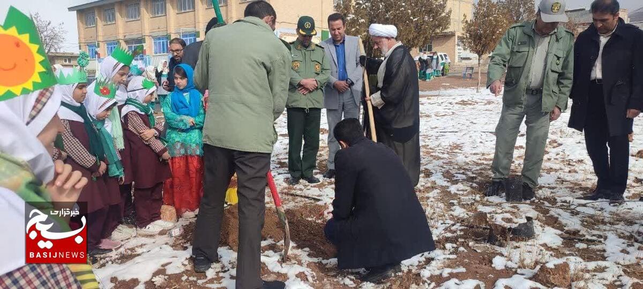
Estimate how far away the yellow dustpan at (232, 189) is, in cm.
431.2
